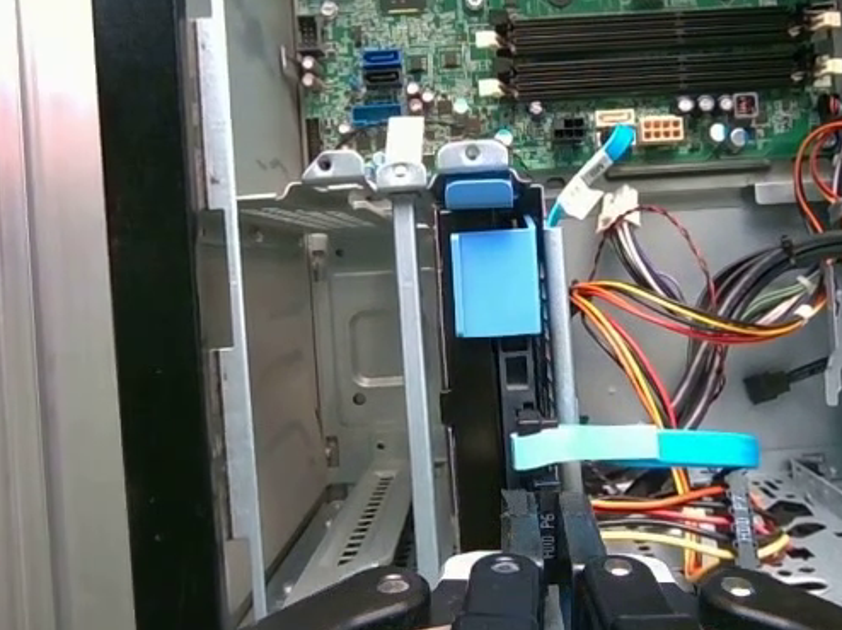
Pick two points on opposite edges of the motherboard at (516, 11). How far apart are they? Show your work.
True size ≈ 24.0 cm
Edges: (299, 11), (832, 11)
Size in the image = 832 − 299 = 533 px
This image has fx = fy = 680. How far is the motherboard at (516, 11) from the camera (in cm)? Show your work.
Depth = focal length × true size / size in the image = 680 × 24.0 / 533 = 30.6 cm
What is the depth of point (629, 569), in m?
0.112
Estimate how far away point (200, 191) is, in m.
0.154
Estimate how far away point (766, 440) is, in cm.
32.5
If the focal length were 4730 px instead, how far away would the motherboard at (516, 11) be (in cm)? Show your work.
Depth = focal length × true size / size in the image = 4730 × 24.0 / 533 = 213.0 cm
